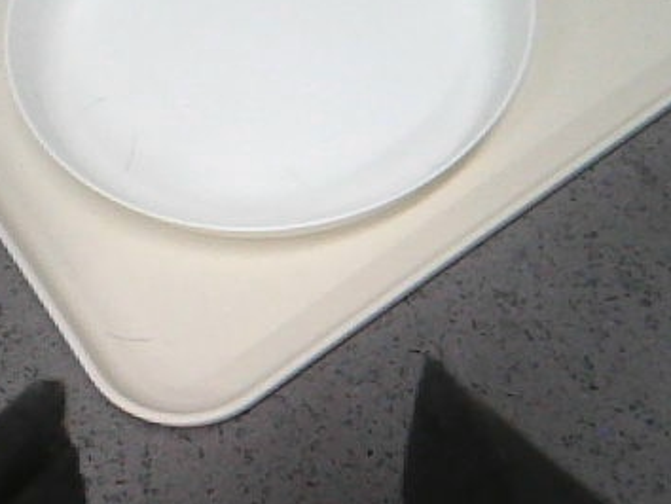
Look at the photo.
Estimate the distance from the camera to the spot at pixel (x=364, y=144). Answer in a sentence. It's 12.3 inches away.
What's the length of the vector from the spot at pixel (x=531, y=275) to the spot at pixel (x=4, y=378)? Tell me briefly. Best guess: 6.5 inches.
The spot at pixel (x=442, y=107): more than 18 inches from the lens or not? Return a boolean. false
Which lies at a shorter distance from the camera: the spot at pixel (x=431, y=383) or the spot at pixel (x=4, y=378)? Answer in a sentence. The spot at pixel (x=431, y=383) is in front.
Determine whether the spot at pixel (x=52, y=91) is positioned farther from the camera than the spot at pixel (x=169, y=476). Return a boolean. true
